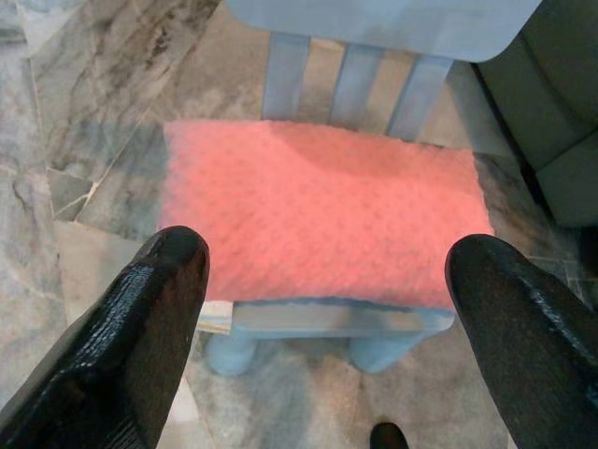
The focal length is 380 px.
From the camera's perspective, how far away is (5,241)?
695 mm

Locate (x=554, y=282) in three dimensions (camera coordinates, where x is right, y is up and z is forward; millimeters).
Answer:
(50, -11, 75)

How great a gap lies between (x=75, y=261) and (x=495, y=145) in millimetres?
1064

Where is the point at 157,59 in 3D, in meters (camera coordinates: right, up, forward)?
(-0.364, 0.420, 0.938)

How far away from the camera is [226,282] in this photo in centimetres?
38.7

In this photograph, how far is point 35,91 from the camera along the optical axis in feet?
2.753

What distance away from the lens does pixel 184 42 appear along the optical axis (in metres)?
0.980

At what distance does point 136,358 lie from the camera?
61 mm

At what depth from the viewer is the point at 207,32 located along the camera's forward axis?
101.2 centimetres

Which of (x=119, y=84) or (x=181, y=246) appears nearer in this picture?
(x=181, y=246)

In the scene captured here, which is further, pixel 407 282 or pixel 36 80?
pixel 36 80

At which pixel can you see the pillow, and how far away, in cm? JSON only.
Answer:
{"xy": [322, 210], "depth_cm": 40.9}

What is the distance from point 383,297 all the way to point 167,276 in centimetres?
37.5

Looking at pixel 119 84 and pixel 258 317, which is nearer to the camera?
pixel 258 317

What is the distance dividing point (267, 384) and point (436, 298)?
37.5 centimetres

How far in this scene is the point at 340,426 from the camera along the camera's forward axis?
26.27 inches

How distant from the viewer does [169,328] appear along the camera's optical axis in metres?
0.074

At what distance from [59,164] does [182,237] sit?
848mm
